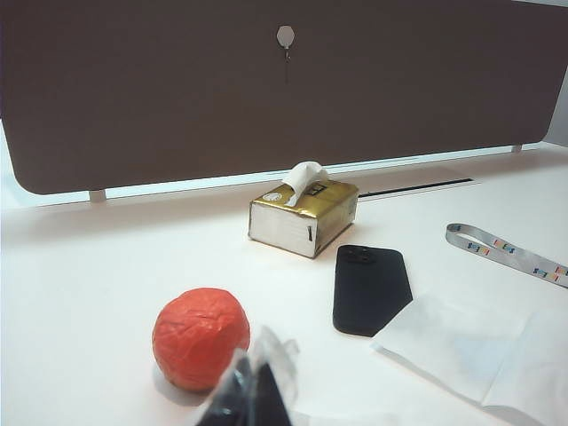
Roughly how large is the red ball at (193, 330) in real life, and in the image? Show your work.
Real span ≈ 6.2 cm
Edges: (165, 306), (229, 362)
Span in the image = √((229 − 165)² + (362 − 306)²) = 85 px
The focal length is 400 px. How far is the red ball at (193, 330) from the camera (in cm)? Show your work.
Distance = focal length × real span ÷ span in the image = 400 × 6.2 ÷ 85 = 29.2 cm
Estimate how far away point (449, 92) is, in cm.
86.7
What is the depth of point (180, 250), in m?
0.506
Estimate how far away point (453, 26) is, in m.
0.800
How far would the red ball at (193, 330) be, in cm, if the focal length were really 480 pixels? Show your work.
Distance = focal length × real span ÷ span in the image = 480 × 6.2 ÷ 85 = 35.0 cm
